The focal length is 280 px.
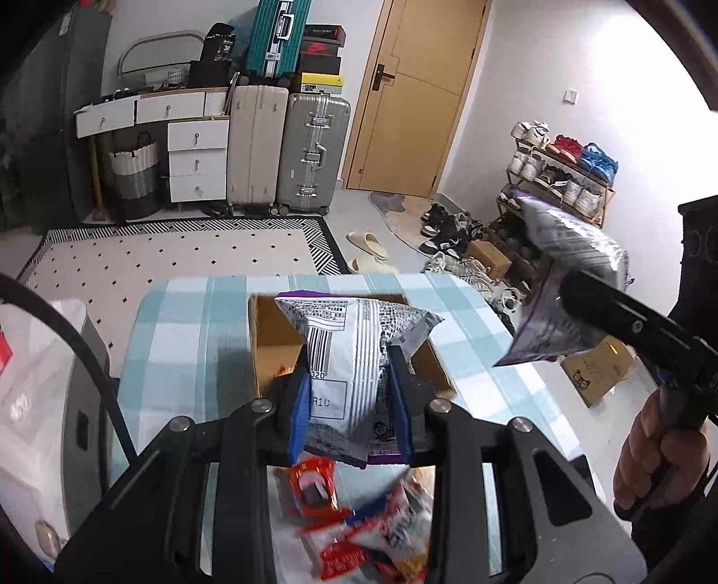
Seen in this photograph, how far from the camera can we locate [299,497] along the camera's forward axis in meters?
0.222

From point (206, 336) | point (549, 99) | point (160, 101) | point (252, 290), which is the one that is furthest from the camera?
point (549, 99)

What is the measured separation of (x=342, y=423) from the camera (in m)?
0.098

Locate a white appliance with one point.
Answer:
(41, 404)

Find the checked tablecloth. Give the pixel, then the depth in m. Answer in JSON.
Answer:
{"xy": [180, 342], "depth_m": 0.364}

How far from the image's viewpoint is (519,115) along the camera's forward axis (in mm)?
1536

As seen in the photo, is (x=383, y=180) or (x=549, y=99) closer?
(x=549, y=99)

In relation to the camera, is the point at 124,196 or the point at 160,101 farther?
the point at 124,196

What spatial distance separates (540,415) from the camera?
0.377 m

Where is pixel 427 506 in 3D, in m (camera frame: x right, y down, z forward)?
(0.079, 0.234, 0.211)

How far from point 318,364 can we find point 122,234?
180.3cm

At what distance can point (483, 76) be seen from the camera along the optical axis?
1744mm

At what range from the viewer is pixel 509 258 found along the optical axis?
5.175 feet

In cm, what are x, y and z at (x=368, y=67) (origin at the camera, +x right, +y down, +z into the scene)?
(12.7, -161.5, 161.2)

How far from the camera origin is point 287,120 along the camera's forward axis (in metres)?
1.333

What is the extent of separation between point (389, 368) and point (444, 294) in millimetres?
530

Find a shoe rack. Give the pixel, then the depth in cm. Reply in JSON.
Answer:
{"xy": [561, 180], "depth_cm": 116.3}

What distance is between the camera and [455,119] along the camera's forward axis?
2.082 m

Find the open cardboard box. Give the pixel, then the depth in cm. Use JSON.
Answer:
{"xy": [269, 342], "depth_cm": 39.5}

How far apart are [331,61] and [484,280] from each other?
1.551m

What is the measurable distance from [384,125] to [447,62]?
0.845 m
